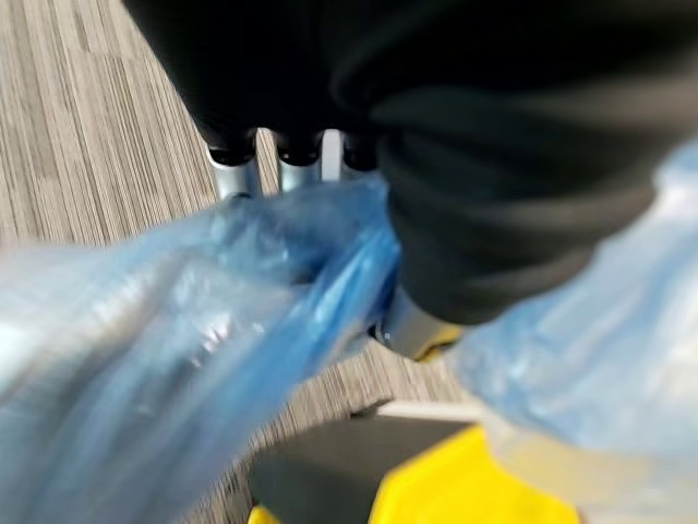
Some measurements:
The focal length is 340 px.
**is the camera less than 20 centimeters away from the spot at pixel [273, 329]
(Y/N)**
Y

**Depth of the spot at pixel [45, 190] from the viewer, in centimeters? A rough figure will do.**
51 centimeters from the camera.

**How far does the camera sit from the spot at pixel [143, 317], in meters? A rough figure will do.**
The depth is 0.10 meters.

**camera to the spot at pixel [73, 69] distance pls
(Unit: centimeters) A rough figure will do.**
56 centimeters from the camera.

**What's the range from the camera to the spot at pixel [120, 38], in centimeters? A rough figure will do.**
It's 62 centimeters away.

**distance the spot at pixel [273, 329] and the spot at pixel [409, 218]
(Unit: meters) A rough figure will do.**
It comes to 0.05 meters.

